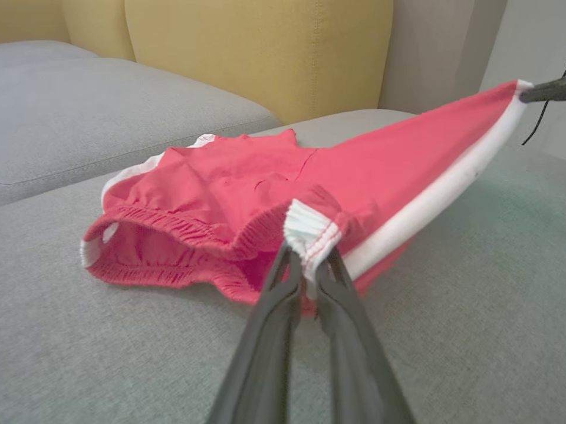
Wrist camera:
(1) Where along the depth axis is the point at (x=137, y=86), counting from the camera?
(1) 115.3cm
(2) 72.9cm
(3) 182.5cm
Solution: 2
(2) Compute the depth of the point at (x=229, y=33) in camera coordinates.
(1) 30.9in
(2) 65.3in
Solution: 1
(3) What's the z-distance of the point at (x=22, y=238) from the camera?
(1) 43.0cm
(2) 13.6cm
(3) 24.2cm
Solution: 3
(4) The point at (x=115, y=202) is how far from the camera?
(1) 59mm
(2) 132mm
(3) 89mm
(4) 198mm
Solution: 4
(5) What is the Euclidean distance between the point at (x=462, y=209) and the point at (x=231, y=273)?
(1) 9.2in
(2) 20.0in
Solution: 1
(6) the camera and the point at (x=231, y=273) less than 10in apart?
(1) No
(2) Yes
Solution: 2
